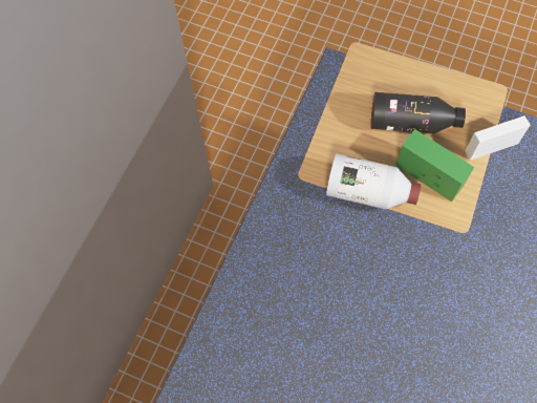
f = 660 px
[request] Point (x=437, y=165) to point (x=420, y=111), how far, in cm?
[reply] approximately 9 cm
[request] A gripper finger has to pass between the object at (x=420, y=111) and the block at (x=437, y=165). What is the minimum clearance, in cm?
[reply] approximately 2 cm
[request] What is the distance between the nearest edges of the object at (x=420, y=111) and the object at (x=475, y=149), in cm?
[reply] approximately 3 cm
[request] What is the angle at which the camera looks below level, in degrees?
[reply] approximately 65 degrees
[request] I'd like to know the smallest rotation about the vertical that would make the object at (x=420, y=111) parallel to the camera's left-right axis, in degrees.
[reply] approximately 6 degrees
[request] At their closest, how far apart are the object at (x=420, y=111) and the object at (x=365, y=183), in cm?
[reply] approximately 6 cm
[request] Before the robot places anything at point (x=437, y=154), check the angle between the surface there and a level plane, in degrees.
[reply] approximately 0 degrees
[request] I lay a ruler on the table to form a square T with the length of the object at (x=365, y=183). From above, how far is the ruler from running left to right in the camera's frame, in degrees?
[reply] approximately 73 degrees
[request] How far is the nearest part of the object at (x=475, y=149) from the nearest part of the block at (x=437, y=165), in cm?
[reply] approximately 4 cm
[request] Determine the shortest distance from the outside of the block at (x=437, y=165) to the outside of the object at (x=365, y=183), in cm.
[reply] approximately 2 cm
